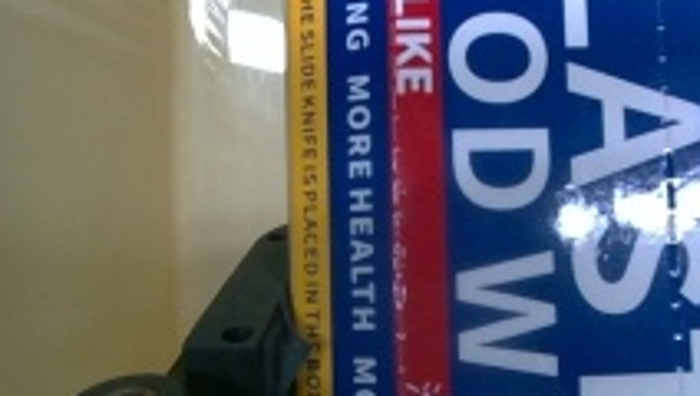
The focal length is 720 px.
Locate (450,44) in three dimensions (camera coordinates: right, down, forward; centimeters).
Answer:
(1.2, -1.7, 8.0)

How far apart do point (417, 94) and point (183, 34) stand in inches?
8.00

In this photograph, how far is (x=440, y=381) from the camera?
3.04 inches

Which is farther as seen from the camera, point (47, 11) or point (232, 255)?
point (232, 255)

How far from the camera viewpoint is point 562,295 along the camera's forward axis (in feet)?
0.251

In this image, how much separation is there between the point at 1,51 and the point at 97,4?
0.058 m

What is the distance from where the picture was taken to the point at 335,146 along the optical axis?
8.1 cm

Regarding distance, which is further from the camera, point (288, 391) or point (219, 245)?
point (219, 245)

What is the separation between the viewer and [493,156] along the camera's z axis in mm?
79

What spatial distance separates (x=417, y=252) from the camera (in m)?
0.079

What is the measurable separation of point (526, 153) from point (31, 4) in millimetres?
123

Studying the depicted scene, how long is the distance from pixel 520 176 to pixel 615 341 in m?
0.021

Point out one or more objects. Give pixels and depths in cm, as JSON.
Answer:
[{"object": "box", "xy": [605, 209], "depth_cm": 7.7}]

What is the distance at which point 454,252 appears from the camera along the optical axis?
0.257 ft

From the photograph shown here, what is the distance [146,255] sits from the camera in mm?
237

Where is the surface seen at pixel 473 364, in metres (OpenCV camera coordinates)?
(0.014, 0.018, 0.077)

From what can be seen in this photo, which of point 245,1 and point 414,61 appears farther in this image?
point 245,1

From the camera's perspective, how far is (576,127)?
78 millimetres
